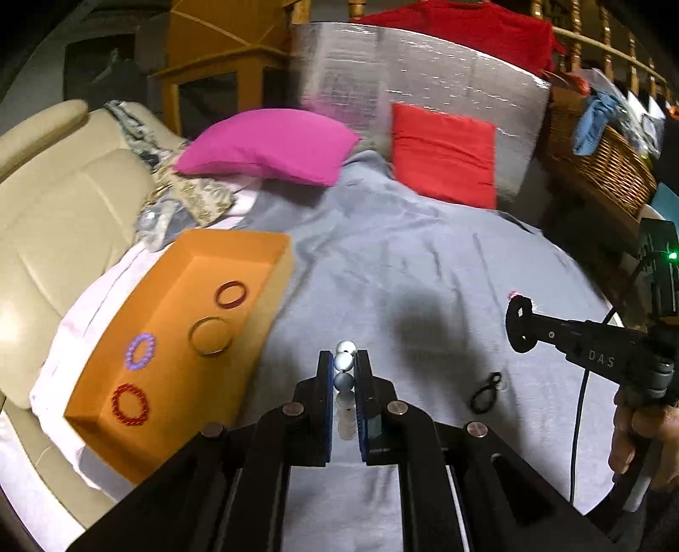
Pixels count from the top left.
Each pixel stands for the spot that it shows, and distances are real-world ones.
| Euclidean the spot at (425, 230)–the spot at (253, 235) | 36.2 centimetres. |
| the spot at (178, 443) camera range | 20.4 centimetres. |
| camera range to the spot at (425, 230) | 53.7 centimetres. |
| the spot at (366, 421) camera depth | 7.3 centimetres. |
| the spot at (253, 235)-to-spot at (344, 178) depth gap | 20.9 centimetres. |
